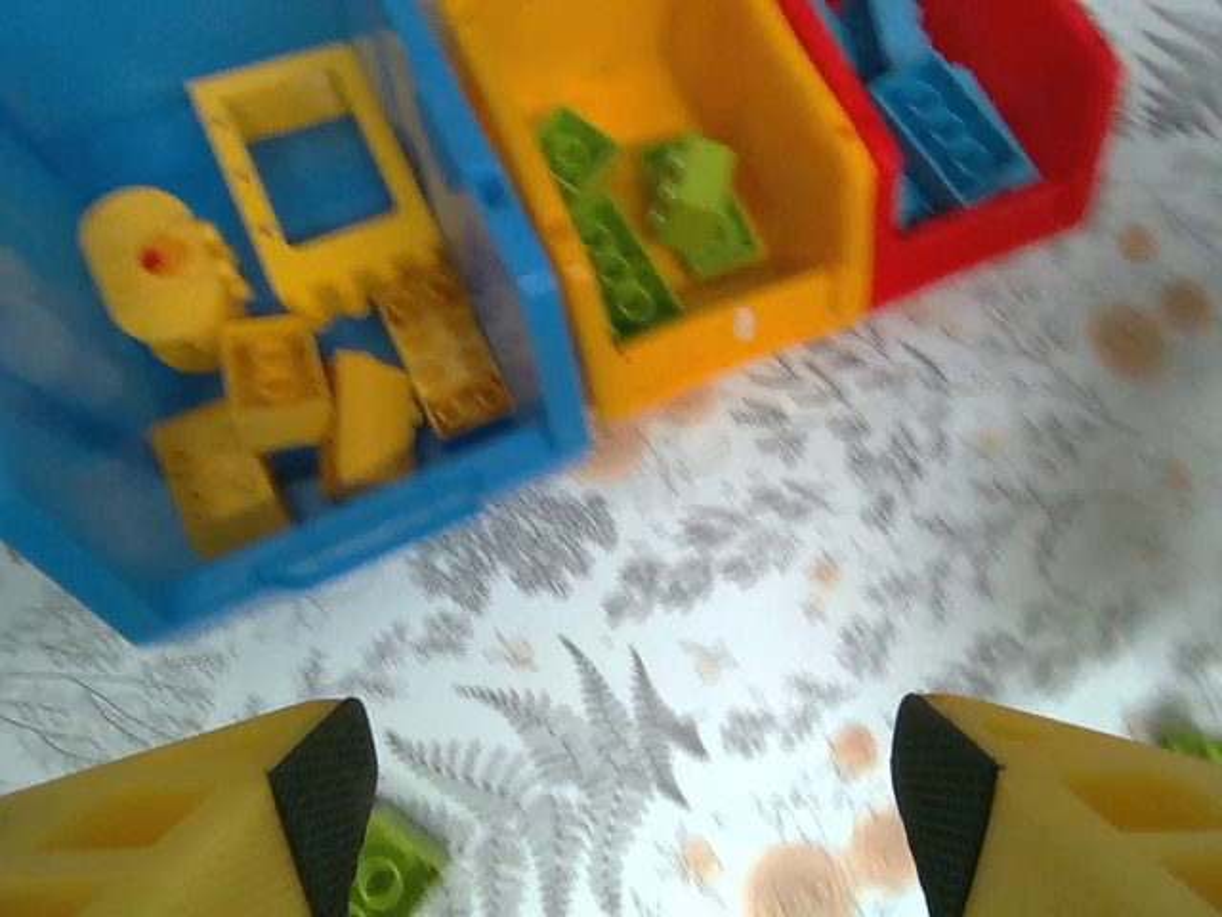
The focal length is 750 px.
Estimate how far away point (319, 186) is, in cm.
31.4
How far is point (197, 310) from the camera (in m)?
0.265
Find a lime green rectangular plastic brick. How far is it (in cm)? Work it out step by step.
Location: (579, 153)
Endpoints: (543, 123), (602, 182)
Span in pixels = sqrt((602 - 543)^2 + (182 - 123)^2) = 83 px
Physical span: about 3.6 cm
Distance = focal length * physical span / span in pixels = 750 * 3.6 / 83 = 32.5 cm
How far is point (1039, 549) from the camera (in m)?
0.322
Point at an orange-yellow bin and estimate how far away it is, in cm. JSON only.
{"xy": [655, 71], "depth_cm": 34.9}
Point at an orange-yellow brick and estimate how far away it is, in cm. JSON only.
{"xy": [277, 392], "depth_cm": 26.0}
